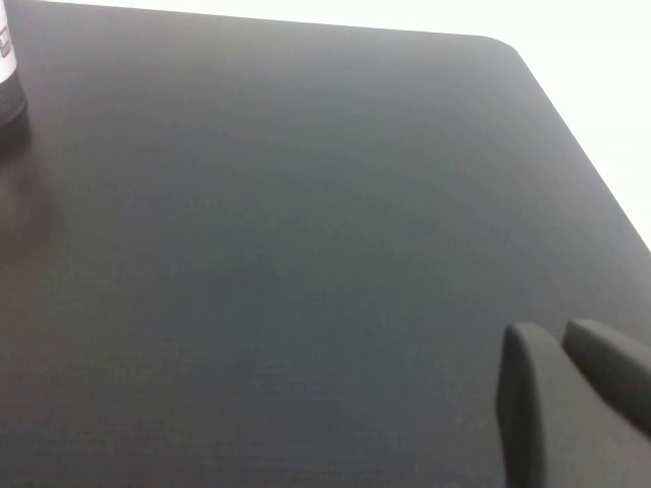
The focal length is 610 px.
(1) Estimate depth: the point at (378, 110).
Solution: 451 mm
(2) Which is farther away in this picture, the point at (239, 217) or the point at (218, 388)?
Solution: the point at (239, 217)
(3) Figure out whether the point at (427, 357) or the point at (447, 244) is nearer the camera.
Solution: the point at (427, 357)
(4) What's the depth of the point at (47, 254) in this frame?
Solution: 302 mm
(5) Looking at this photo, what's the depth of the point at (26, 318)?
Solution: 272 mm
